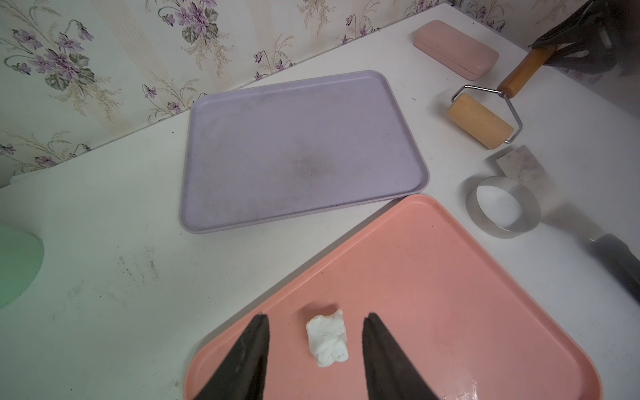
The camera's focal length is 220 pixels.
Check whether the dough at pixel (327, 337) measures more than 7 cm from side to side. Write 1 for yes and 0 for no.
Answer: 0
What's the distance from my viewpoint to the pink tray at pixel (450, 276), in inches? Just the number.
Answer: 11.4
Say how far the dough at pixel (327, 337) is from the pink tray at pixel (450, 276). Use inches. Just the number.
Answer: 6.9
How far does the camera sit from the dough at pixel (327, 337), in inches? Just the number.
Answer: 9.4
